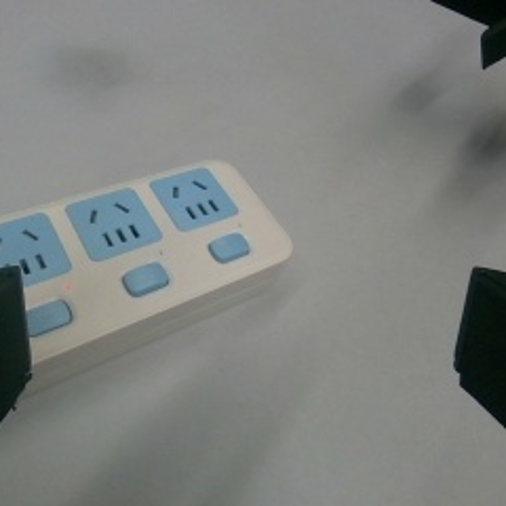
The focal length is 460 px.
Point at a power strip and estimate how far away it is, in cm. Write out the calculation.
Location: (142, 254)
Edge pixels: (67, 199), (110, 357)
Size in pixels = √((110 − 67)² + (357 − 199)²) = 164 px
Real size ≈ 7.4 cm
Distance from the camera = focal length × real size / size in pixels = 460 × 7.4 / 164 = 20.8 cm
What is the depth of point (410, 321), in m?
0.240
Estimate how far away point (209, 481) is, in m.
0.177
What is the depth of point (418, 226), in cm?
28.3
